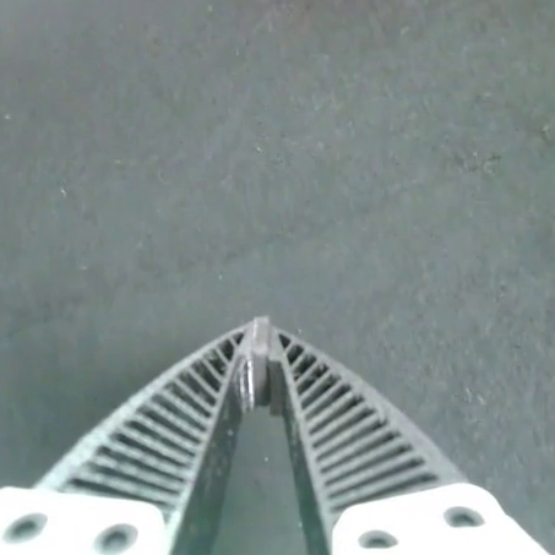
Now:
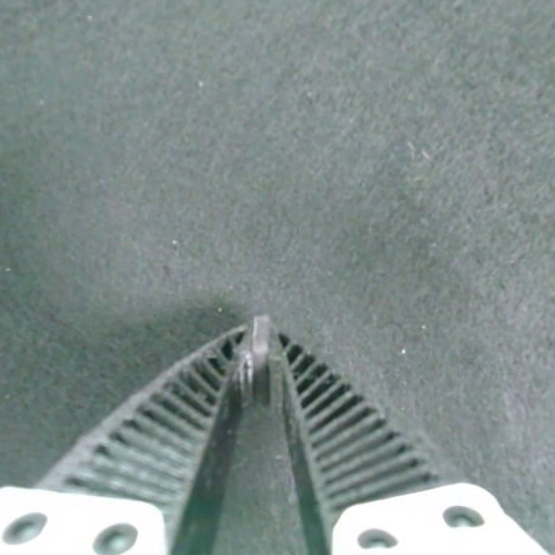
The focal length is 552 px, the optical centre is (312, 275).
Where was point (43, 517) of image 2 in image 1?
on the gripper
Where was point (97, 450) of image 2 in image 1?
on the gripper
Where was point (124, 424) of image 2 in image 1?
on the gripper
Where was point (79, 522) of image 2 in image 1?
on the gripper
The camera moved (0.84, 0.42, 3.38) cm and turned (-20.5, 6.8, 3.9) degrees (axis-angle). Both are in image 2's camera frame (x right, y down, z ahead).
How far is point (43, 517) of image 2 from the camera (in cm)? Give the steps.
Same point in image 1: it moves with the camera, so can't triangulate
Estimated depth ≈ 7.3 cm
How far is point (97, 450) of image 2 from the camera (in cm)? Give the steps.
Same point in image 1: it moves with the camera, so can't triangulate
Estimated depth ≈ 8.7 cm
